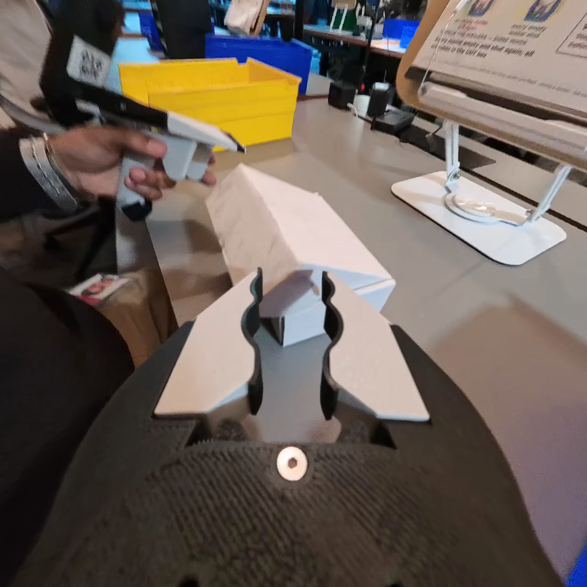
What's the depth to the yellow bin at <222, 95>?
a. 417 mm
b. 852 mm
a

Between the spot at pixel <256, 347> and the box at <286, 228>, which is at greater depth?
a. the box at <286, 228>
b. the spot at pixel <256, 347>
a

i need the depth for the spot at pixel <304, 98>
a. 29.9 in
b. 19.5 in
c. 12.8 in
a

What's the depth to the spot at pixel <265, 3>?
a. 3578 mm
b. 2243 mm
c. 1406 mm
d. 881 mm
d

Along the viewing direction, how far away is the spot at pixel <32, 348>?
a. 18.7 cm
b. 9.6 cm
a

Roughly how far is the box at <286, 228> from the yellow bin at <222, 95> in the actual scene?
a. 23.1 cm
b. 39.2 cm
b

